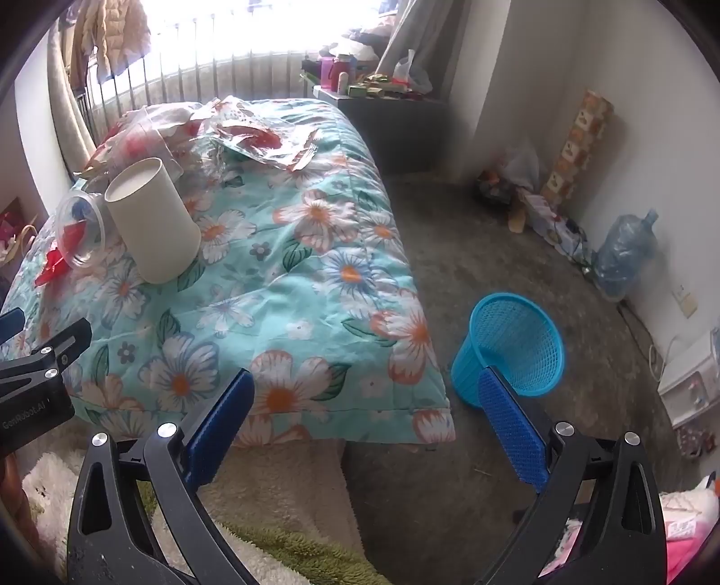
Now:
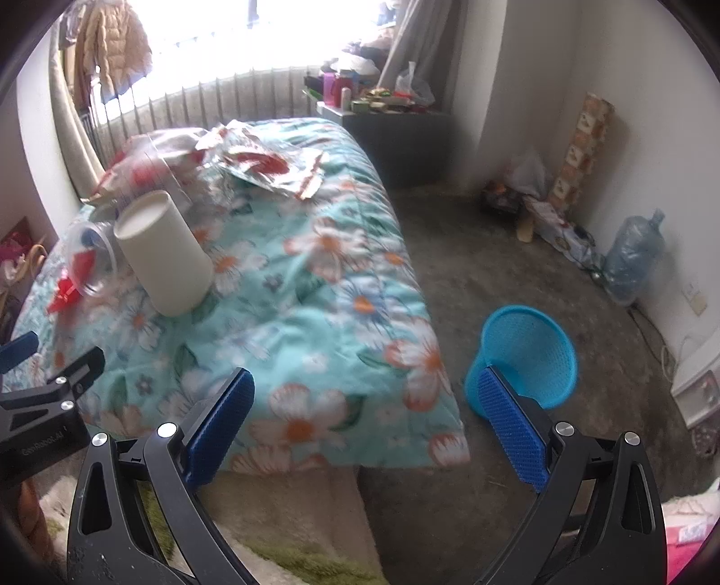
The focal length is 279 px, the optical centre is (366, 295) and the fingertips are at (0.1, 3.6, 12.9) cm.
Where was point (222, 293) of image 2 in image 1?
[209, 260]
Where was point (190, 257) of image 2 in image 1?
[178, 223]
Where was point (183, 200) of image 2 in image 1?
[175, 170]
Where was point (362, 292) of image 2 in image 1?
[350, 262]
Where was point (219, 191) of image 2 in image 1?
[211, 163]
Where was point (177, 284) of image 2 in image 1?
[164, 251]
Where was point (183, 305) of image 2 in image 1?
[169, 272]
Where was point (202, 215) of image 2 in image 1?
[193, 187]
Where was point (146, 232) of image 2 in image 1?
[136, 195]
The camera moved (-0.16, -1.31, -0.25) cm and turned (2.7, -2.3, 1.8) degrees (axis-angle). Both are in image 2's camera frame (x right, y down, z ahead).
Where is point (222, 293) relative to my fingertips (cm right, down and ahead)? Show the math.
In image 1: (209, 260)
Lens distortion: too large to triangulate
Depth ≈ 20.5 cm
Right of the camera ≈ -11.8 cm
Down from the camera ≈ -0.2 cm
Offset = (right, down, depth) - fingertips = (-11.8, -0.2, 20.5) - (0.1, 3.6, 12.9) = (-11.9, -3.8, 7.6) cm
Would closing now pinch that exact spot? no
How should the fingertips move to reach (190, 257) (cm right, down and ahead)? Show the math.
In image 1: (178, 223)
Lens distortion: too large to triangulate
Depth ≈ 18.1 cm
Right of the camera ≈ -13.6 cm
Down from the camera ≈ -2.9 cm
Offset = (right, down, depth) - fingertips = (-13.6, -2.9, 18.1) - (0.1, 3.6, 12.9) = (-13.7, -6.5, 5.2) cm
Would closing now pinch that exact spot? no
